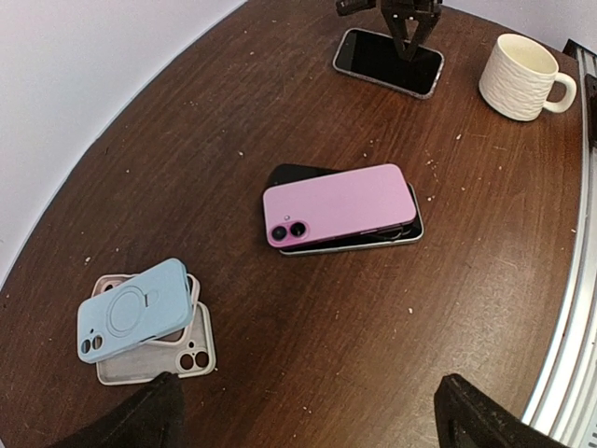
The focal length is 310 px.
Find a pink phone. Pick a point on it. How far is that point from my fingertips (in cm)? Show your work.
Where the fingertips would meet: at (310, 396), depth: about 9.3 cm
Pink phone: at (366, 200), depth: about 30.1 cm
Ahead = object depth - fingertip depth = 30.1 - 9.3 = 20.8 cm
Right of the fingertips: about 5.6 cm
Down from the fingertips: about -8.5 cm
Straight-line distance = sqrt(ahead^2 + right^2 + down^2) = sqrt(20.8^2 + 5.6^2 + (-8.5)^2) = 23.2 cm
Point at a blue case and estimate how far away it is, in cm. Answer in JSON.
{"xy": [150, 307], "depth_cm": 27.1}
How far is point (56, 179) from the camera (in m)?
0.425
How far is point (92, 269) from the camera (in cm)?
34.3
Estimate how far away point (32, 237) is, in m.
0.387
